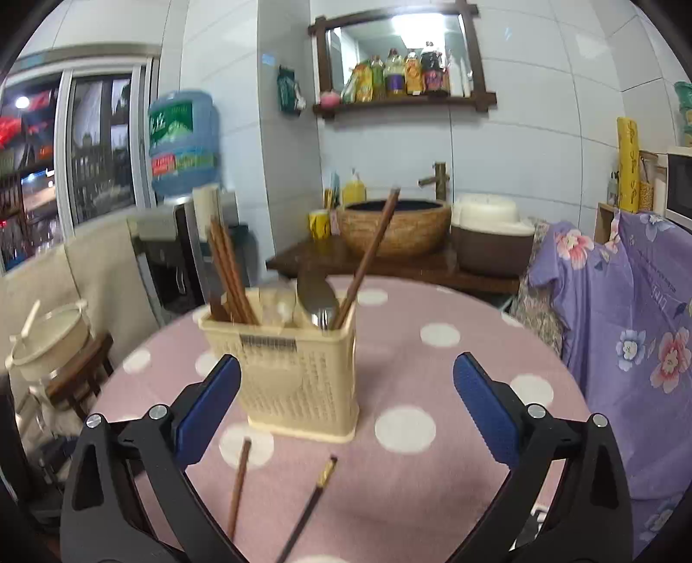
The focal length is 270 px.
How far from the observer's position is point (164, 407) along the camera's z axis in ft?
0.207

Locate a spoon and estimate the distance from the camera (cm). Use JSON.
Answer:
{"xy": [318, 298], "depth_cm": 24.9}

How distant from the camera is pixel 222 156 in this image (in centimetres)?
86.0

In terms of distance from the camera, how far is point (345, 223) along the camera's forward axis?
0.782 meters

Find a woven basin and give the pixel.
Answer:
(396,228)

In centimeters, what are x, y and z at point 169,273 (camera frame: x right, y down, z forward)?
(-68.3, -2.7, 86.4)

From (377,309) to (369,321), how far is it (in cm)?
4.8

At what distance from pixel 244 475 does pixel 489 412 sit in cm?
26.4

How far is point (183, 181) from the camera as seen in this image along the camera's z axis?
0.736m

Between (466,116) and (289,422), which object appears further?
(466,116)

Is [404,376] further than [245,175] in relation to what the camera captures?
No

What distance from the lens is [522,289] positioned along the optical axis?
23.10 inches

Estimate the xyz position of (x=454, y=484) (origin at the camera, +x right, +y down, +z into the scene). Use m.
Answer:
(0.106, 0.200, 0.188)

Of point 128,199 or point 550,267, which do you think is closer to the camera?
point 550,267

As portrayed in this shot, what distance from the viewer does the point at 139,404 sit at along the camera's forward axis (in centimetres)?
28.4

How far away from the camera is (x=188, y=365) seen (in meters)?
0.381

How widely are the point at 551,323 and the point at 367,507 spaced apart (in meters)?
0.640

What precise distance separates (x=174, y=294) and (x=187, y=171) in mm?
498

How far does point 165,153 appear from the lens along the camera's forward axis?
659 millimetres
